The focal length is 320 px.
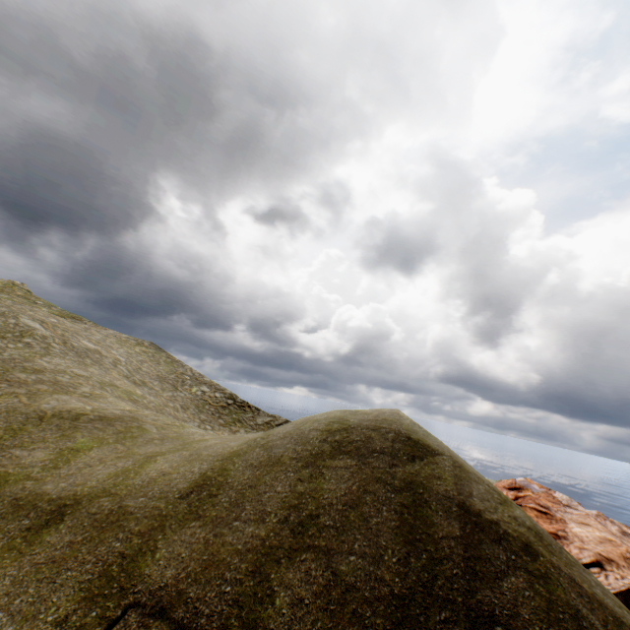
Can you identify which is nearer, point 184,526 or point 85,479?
point 184,526

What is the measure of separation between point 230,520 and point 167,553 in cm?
152

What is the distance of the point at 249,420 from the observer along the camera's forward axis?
35.2m

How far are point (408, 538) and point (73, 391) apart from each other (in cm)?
1890

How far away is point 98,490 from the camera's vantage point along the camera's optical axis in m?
9.34

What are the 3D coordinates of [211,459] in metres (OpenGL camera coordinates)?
(-3.61, -5.01, -10.95)

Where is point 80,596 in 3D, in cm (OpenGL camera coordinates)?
(-473, -566, -634)

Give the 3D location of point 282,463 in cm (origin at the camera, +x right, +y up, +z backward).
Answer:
(-107, -481, -1022)

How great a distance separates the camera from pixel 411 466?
32.8ft

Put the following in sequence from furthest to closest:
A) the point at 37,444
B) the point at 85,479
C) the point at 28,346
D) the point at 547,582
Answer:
1. the point at 28,346
2. the point at 37,444
3. the point at 85,479
4. the point at 547,582

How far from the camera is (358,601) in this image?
6.39 m

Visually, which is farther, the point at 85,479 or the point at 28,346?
the point at 28,346

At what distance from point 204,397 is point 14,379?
20.8m

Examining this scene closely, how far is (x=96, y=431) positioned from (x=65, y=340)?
56.3ft

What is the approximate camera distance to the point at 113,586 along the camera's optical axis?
657 cm

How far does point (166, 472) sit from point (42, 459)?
4741 millimetres

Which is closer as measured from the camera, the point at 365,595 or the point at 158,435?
the point at 365,595

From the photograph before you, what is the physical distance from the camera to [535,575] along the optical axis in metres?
7.50

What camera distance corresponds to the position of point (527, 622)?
6.45 meters

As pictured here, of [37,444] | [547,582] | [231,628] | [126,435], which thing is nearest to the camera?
[231,628]

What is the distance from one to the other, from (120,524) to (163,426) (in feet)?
27.3

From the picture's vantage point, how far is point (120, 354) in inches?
1278

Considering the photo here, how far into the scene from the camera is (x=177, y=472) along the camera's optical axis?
1023cm
